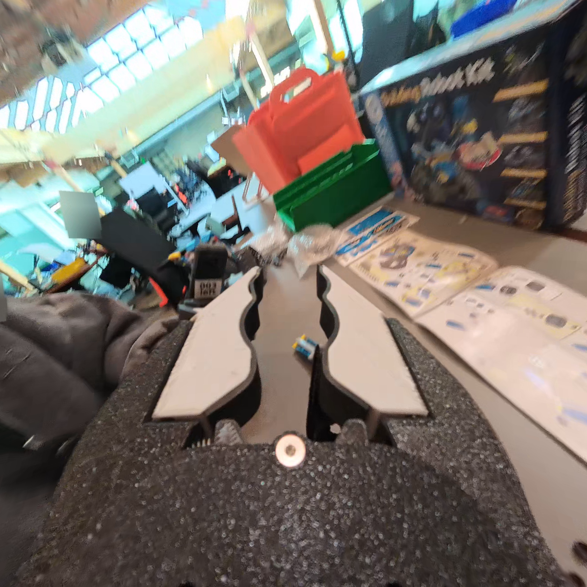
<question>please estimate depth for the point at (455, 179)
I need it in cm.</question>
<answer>Roughly 38.8 centimetres from the viewpoint.</answer>
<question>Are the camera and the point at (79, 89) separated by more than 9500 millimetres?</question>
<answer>no</answer>
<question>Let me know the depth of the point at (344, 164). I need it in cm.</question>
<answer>73.7 centimetres or so.</answer>
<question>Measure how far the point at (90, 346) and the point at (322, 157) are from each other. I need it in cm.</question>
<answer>roughly 72.0 centimetres</answer>
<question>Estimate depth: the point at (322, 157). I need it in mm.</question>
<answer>That's 730 millimetres.</answer>
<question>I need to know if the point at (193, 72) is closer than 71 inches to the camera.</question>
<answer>no</answer>
